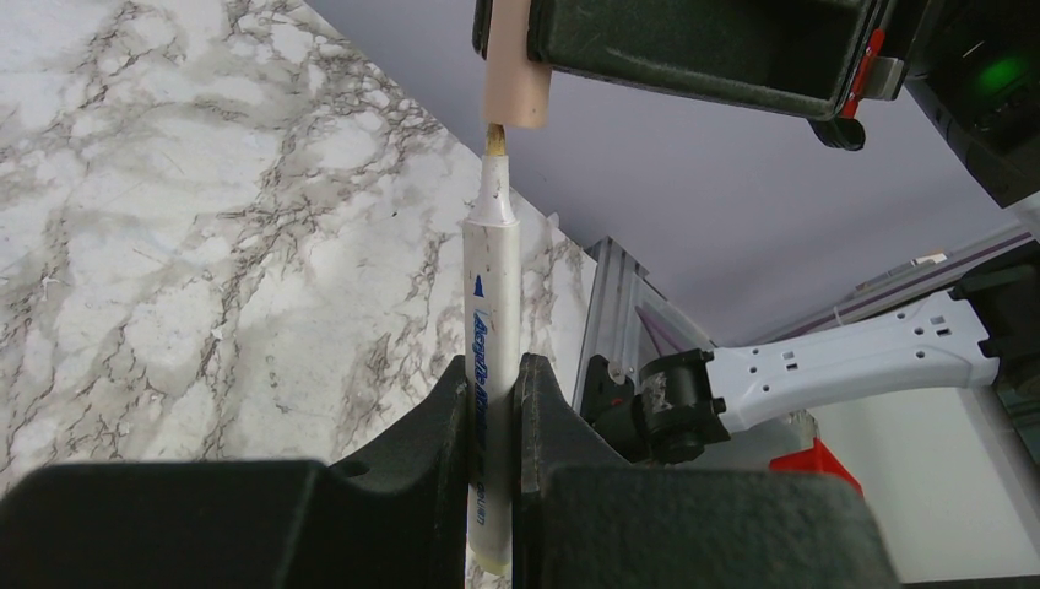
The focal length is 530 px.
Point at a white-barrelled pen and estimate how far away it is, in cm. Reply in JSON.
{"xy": [488, 226], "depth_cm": 10.4}
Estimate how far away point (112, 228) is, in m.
0.338
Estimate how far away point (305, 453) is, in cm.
35.7
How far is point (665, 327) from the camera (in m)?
0.768
